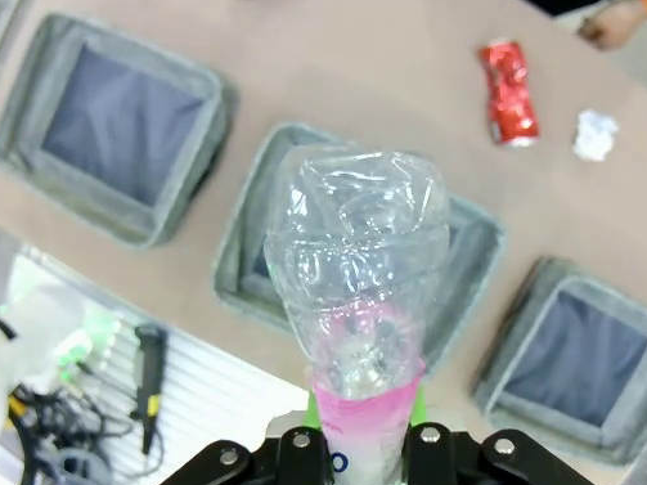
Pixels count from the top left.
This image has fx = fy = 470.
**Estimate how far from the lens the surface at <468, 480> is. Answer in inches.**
3.7

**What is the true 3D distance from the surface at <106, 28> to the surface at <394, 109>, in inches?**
14.3

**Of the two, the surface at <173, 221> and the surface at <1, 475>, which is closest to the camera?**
surface at <173, 221>

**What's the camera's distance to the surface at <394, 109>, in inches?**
21.9

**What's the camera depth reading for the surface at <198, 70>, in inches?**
19.1

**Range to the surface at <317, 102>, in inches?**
22.0

